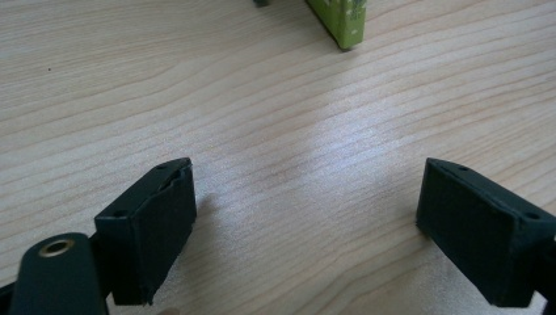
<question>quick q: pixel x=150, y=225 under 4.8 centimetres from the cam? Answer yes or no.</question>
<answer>No.</answer>
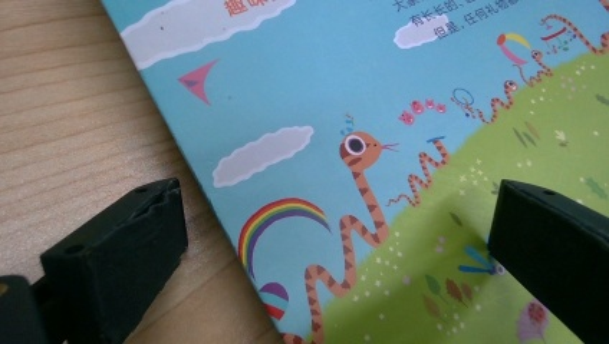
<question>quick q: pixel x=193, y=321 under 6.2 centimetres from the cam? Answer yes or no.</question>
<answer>No.</answer>
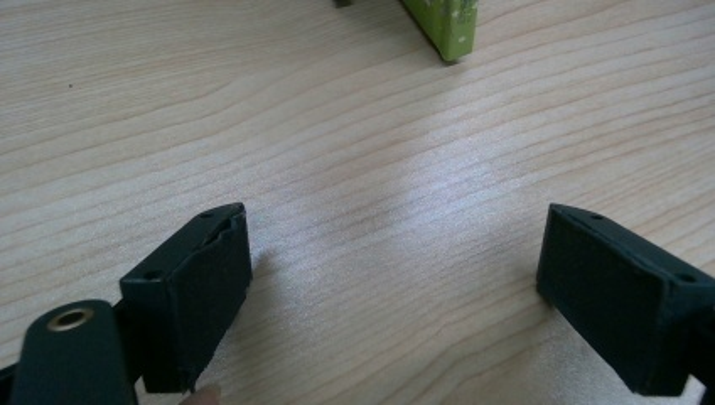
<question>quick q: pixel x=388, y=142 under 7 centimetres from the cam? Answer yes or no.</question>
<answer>No.</answer>
